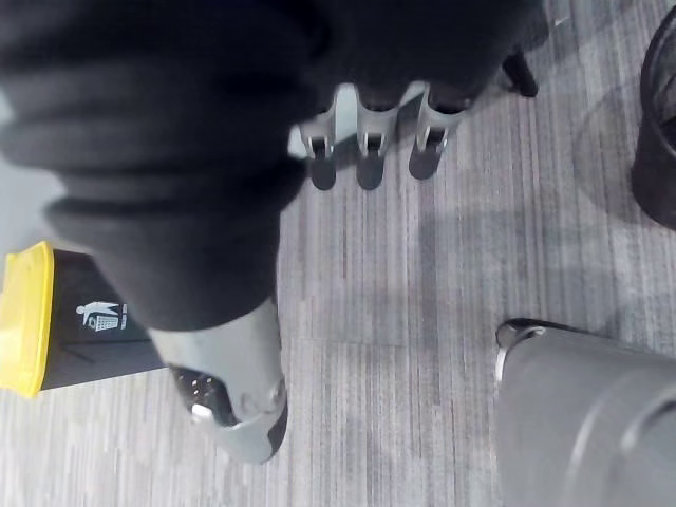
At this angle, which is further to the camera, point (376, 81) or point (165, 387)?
point (165, 387)

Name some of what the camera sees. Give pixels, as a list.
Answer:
- dark mesh container [657, 127]

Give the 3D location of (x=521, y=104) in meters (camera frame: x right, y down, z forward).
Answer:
(0.347, -0.291, 0.572)

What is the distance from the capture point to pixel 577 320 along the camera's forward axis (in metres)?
0.481

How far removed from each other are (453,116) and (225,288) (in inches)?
4.83

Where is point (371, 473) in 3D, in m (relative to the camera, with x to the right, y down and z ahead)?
(0.082, 0.403, 0.613)

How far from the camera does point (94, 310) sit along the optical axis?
20.85 inches

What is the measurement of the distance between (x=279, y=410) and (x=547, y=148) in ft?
2.099

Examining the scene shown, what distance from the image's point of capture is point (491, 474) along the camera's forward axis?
500 millimetres

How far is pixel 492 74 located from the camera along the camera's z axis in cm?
9.2

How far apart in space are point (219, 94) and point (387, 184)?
0.696 meters

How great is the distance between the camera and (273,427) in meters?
0.084

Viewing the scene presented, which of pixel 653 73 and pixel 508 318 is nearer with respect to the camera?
pixel 653 73

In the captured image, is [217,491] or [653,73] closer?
[653,73]

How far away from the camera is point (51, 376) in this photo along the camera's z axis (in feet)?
1.631

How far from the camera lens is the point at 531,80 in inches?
21.52

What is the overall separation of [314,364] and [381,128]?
0.670 metres

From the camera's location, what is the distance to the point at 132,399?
3.132 feet
